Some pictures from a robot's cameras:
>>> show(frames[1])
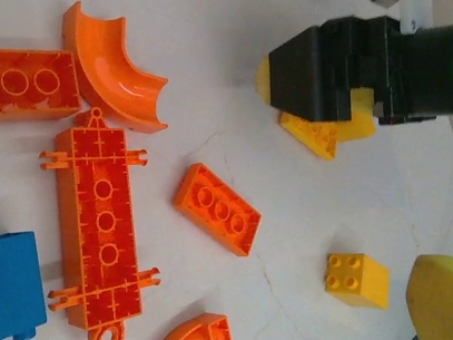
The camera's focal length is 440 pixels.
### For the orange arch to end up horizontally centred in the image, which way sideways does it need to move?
right

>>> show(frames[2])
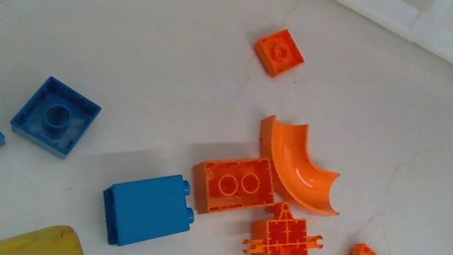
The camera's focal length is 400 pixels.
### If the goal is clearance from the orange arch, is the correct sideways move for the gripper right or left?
left

